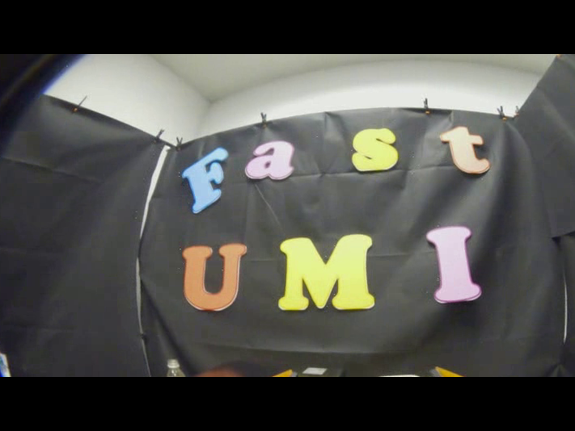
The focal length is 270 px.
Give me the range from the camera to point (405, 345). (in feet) 2.2
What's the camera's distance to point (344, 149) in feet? 3.6
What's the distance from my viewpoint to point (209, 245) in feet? 3.6
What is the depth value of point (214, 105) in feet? 7.7
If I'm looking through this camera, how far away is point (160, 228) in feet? 4.0
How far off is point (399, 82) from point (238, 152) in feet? 4.2
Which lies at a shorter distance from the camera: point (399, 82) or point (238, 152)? point (238, 152)
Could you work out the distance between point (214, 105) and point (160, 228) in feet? 5.7
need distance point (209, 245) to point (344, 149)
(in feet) 2.4
